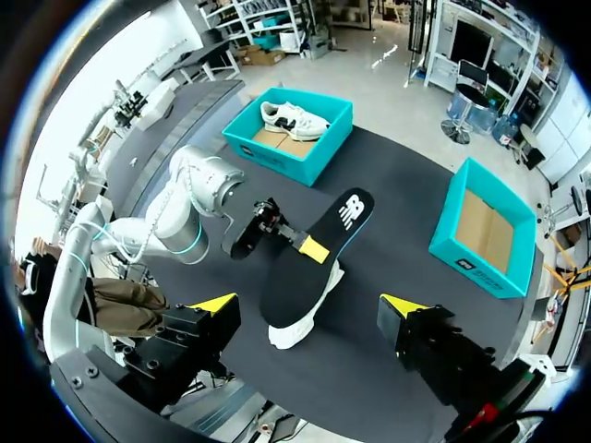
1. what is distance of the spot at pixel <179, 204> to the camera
approx. 11.0 inches
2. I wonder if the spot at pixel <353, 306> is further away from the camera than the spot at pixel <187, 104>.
nope
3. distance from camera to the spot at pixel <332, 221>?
approx. 11.7 inches
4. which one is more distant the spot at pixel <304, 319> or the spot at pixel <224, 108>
the spot at pixel <224, 108>
